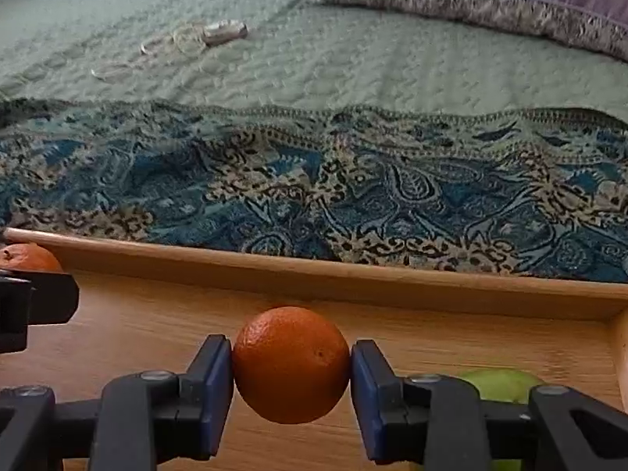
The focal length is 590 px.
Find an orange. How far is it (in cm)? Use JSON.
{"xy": [292, 360], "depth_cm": 13.2}
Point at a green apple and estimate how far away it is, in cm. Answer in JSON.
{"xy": [509, 381], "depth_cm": 16.8}
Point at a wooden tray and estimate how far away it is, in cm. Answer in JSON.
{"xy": [149, 304], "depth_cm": 28.7}
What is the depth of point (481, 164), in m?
0.410
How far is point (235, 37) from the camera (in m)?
0.740
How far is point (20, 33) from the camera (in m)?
0.968
